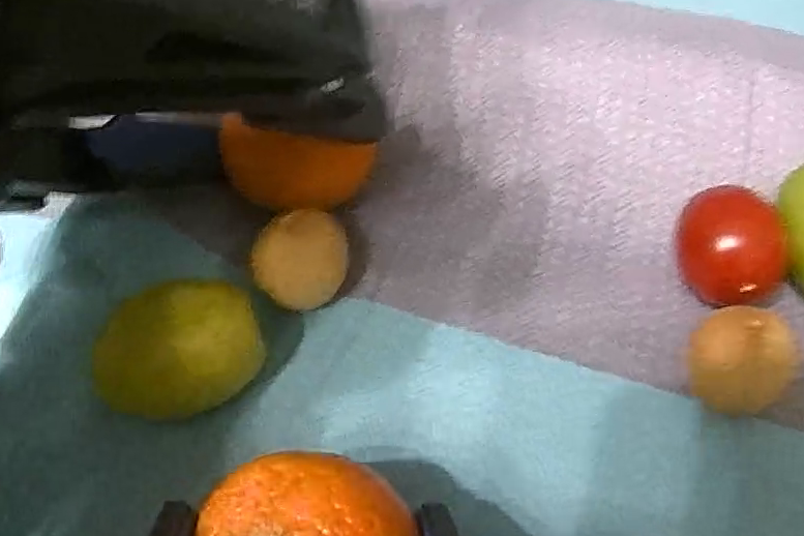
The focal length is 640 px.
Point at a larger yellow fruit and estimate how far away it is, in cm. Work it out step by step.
Location: (180, 345)
Opposite edges: (93, 376), (258, 324)
Span in pixels = √((258 − 93)² + (376 − 324)²) = 173 px
Real span ≈ 4.3 cm
Distance = focal length × real span / span in pixels = 640 × 4.3 / 173 = 15.9 cm
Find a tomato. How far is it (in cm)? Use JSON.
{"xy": [732, 237], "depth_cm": 12.5}
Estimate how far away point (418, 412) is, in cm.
15.0
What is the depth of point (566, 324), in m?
0.151
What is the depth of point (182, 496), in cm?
15.2
